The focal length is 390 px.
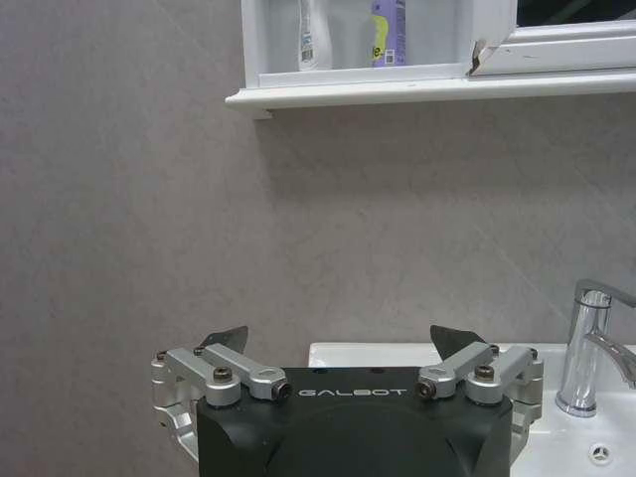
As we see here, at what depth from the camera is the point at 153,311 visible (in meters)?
0.686

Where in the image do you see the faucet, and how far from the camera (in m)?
(586, 347), 0.527 m

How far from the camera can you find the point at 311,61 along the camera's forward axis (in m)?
0.496

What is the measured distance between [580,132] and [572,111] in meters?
0.032

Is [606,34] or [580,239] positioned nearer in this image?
[606,34]

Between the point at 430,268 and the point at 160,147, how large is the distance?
476mm

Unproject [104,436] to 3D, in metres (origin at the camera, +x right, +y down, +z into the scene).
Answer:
(-0.414, 0.372, 0.747)

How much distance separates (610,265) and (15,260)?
39.24 inches

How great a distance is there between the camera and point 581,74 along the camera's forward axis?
1.458 feet

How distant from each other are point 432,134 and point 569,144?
0.647 feet

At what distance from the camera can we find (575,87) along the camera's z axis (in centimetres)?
44.3

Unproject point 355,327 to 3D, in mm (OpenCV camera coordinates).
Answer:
(59, 139, 651)

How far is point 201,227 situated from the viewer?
64.8cm

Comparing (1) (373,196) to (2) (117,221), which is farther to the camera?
(2) (117,221)

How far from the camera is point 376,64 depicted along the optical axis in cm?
51.5

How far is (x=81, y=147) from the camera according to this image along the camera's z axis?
2.117 ft

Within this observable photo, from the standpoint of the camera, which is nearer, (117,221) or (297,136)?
(297,136)

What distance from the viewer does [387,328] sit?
25.42 inches
